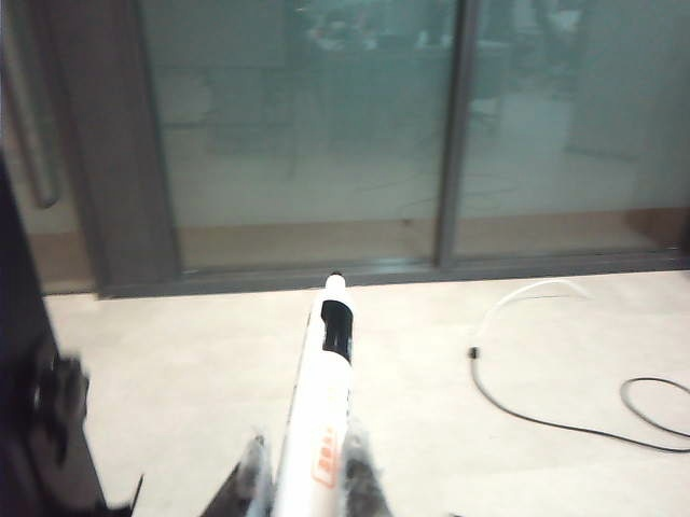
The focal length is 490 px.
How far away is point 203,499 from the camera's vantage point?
1079 millimetres

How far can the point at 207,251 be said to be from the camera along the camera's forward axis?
1.83 m

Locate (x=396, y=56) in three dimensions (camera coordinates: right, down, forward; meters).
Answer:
(0.145, -0.644, 1.579)

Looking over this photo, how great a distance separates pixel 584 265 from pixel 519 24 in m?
1.01

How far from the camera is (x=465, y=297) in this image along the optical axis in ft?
6.19

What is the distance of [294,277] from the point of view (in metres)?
1.87

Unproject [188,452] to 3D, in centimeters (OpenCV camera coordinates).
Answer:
(-39.4, 47.4, 119.0)

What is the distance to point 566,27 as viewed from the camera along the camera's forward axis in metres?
1.58

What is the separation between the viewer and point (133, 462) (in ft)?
3.82

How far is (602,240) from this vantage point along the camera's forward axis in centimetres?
200.1

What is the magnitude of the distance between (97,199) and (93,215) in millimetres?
63

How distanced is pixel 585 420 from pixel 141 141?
155.0cm

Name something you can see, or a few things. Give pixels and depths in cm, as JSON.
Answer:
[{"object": "pen", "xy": [320, 404], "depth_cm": 10.7}]

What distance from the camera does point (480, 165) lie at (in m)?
1.77

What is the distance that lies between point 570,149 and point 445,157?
46.2 cm

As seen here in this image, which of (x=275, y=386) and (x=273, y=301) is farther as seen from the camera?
(x=273, y=301)

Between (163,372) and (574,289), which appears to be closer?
(163,372)

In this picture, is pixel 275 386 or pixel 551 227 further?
pixel 551 227
